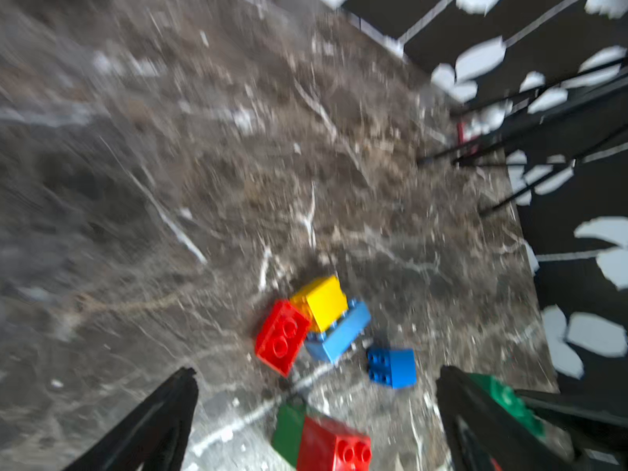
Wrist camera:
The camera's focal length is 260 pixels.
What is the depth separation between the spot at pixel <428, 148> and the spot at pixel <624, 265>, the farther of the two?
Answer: 3.5 in
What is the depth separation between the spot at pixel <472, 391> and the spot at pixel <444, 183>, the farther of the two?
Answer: 15.8 in
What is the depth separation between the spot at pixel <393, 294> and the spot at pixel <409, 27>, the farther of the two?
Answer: 5.0 in
